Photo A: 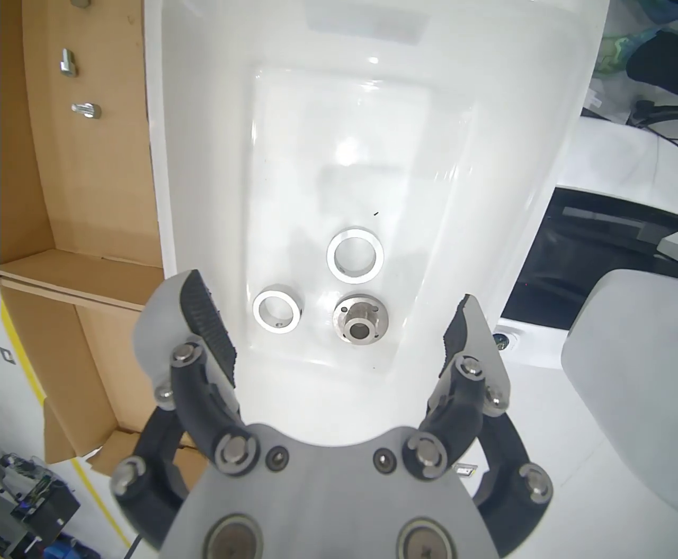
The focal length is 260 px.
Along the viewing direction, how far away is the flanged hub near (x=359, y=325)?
24.4 cm.
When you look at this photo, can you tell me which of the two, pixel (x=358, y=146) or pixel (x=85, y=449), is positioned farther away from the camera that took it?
Pixel (x=85, y=449).
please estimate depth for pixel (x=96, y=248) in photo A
27.3 cm.
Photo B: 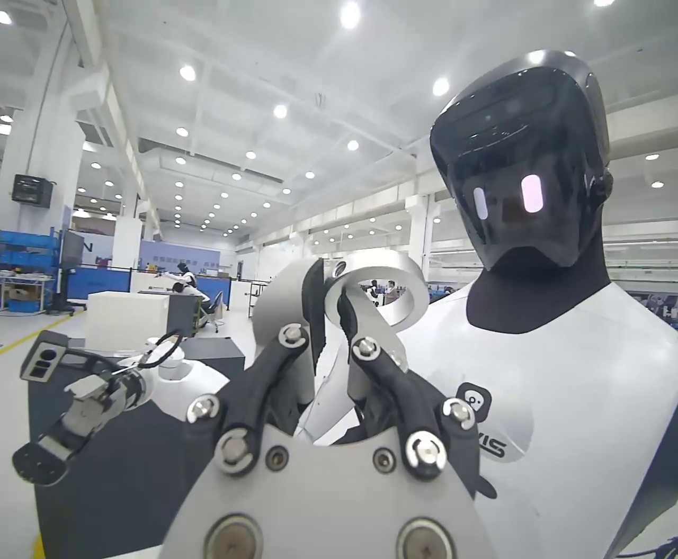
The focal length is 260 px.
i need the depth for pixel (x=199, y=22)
256.2 cm.
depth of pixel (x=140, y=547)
70.3 cm.
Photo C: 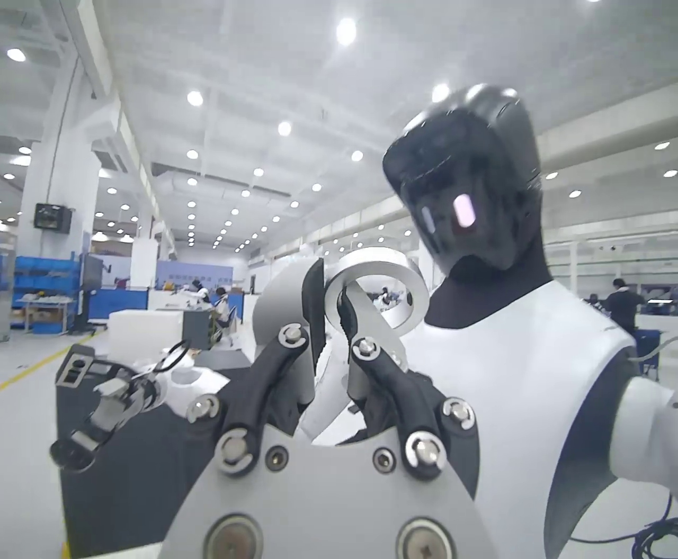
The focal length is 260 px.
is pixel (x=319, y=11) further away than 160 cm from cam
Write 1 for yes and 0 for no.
1
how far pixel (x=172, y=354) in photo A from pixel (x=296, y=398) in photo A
26.9 cm.
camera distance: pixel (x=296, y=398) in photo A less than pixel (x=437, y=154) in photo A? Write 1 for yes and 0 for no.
0
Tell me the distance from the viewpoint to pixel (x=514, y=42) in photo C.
309.3 cm.
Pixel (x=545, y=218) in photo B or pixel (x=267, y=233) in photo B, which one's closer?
Pixel (x=545, y=218) in photo B.
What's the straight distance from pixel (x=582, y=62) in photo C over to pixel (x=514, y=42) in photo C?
115.5 cm.
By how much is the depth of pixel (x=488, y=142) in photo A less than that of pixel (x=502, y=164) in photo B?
6.0 cm.
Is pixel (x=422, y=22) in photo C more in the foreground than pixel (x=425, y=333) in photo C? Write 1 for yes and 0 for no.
0
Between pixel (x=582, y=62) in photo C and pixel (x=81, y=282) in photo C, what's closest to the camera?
Pixel (x=582, y=62) in photo C.
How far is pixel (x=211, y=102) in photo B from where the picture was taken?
386.9 cm.
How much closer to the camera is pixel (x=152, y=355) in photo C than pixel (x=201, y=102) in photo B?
281.9 cm.
